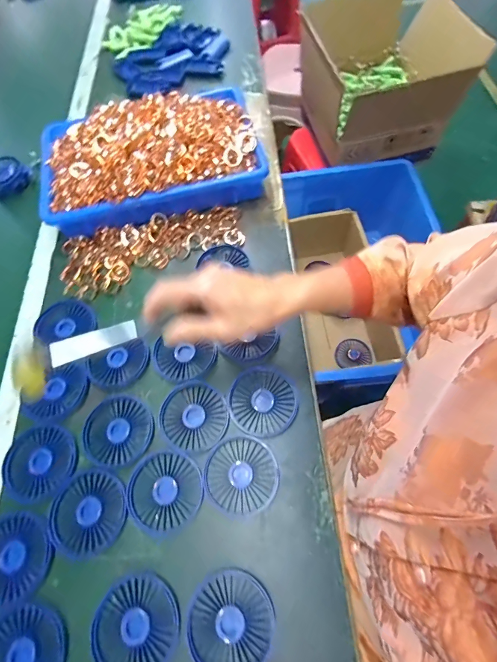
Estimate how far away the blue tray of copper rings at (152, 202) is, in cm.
57.6
